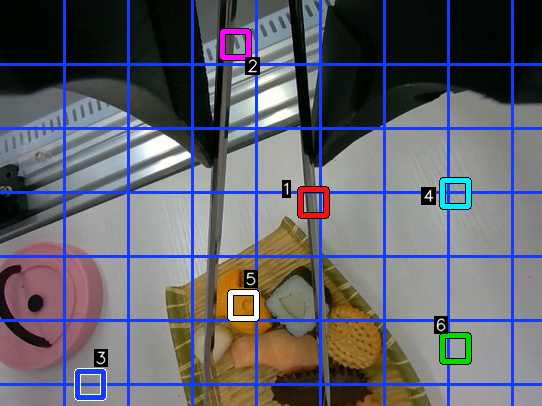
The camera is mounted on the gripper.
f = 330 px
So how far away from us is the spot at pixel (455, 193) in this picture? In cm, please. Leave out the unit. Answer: 28.8
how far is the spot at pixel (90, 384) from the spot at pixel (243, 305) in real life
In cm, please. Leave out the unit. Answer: 18.1
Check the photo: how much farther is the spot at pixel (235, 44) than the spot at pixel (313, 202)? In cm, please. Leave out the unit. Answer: 5.9
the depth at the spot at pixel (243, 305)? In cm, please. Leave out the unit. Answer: 26.7
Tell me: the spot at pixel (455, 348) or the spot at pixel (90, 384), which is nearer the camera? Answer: spot at pixel (455, 348)
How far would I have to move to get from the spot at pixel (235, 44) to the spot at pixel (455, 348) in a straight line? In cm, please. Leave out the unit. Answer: 36.1
